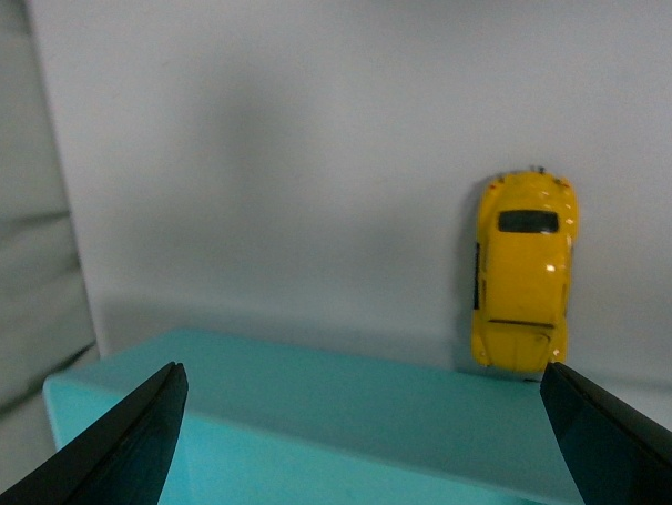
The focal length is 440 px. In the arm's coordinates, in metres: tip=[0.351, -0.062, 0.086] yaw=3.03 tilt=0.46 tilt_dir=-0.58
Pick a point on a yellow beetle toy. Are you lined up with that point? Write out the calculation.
Yellow beetle toy: pixel (522, 272)
Going straight down, the gripper lands at: (449, 228)
Error right in the picture ≈ 0.038 m
Error up in the picture ≈ -0.009 m
Picture right, in the arm's axes = (cos(yaw), sin(yaw)) = (cos(3.03), sin(3.03)) = (-0.994, 0.111)
Picture up, in the arm's axes = (-sin(yaw), cos(yaw)) = (-0.111, -0.994)
Move = error right × picture right + error up × picture up = 0.038 × (-0.994, 0.111) + (-0.009) × (-0.111, -0.994) = (-0.037, 0.013) m
Goal = tip + move = (0.351, -0.062) + (-0.037, 0.013) = (0.314, -0.049) m
Length of the move = √((-0.037)² + 0.013²) = 0.039 m
Lined up (within 0.02 m)? 0.039 ≥ 0.02, so no
